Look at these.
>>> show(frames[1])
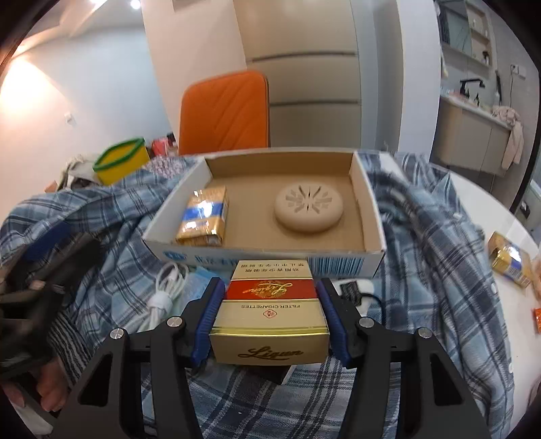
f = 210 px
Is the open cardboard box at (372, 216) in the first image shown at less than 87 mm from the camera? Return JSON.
{"estimate": false}
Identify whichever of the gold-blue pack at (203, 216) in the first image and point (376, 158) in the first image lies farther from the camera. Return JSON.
{"estimate": "point (376, 158) in the first image"}
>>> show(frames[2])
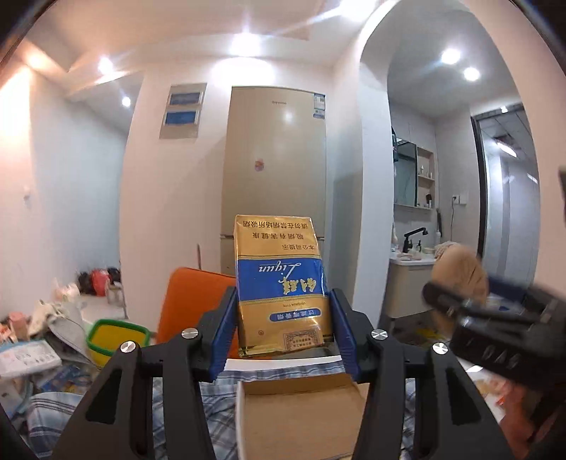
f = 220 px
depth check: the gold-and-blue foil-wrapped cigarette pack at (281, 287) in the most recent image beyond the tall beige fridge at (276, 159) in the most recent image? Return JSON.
{"estimate": false}
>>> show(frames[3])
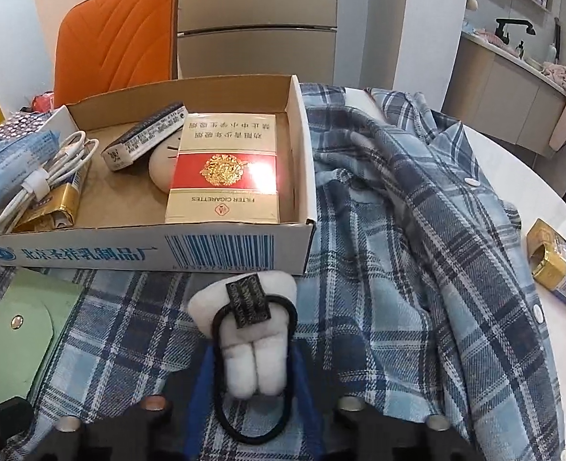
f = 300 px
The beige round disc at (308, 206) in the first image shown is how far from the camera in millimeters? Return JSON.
{"estimate_mm": 232}
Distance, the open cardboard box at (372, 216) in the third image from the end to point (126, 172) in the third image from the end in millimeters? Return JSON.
{"estimate_mm": 454}
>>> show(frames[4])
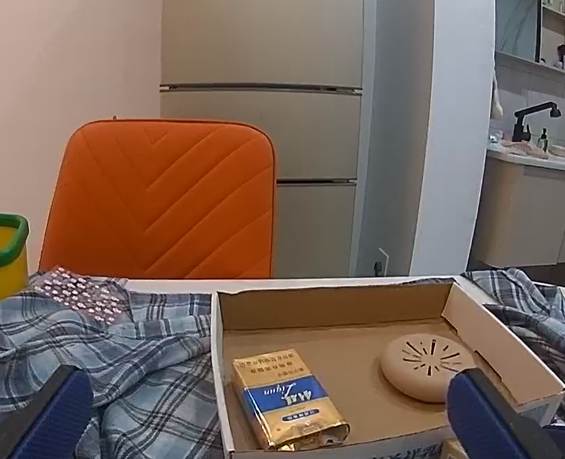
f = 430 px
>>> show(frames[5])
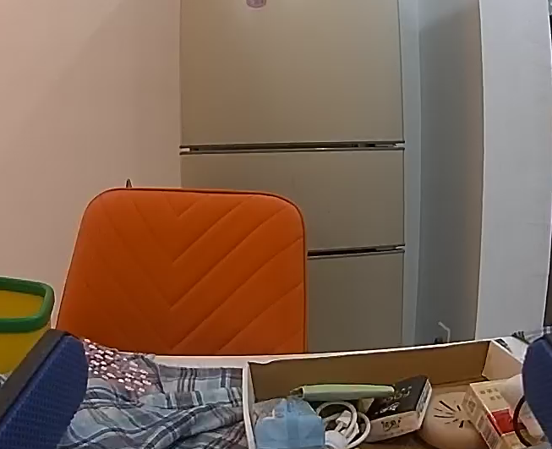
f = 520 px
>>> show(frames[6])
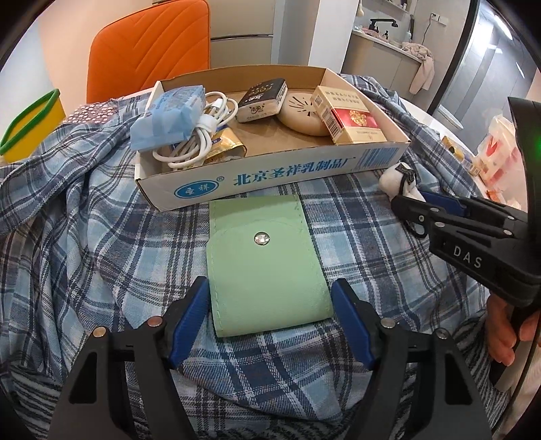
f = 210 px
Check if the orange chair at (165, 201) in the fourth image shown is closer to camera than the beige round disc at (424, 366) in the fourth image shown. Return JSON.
{"estimate": false}
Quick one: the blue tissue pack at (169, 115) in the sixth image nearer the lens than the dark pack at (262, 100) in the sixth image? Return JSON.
{"estimate": true}
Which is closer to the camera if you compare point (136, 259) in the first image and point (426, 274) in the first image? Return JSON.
{"estimate": "point (426, 274) in the first image"}
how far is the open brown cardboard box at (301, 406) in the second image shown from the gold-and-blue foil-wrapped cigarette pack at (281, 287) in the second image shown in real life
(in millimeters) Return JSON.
{"estimate_mm": 349}
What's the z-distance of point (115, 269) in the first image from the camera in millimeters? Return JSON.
{"estimate_mm": 199}
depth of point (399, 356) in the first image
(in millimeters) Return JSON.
{"estimate_mm": 59}
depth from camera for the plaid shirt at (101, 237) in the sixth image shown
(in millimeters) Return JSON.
{"estimate_mm": 114}
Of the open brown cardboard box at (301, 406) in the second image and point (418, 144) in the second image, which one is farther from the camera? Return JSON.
{"estimate": "point (418, 144) in the second image"}
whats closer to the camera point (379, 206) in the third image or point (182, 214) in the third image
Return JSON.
{"estimate": "point (182, 214) in the third image"}
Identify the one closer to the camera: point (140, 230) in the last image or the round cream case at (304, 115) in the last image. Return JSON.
{"estimate": "point (140, 230) in the last image"}
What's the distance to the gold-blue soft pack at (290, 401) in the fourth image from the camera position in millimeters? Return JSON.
{"estimate_mm": 263}
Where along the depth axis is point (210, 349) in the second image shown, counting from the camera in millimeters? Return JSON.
{"estimate_mm": 68}
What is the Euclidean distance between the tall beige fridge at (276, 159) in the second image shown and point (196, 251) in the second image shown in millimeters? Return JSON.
{"estimate_mm": 897}
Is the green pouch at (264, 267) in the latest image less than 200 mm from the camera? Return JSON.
{"estimate": true}
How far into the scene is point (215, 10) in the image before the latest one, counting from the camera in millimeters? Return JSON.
{"estimate_mm": 1104}
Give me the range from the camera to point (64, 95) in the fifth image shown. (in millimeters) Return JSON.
{"estimate_mm": 1573}
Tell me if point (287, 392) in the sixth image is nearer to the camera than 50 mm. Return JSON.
{"estimate": false}
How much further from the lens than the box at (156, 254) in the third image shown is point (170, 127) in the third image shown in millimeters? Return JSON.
{"estimate_mm": 67}
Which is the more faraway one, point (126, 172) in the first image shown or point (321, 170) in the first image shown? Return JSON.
{"estimate": "point (126, 172) in the first image shown"}
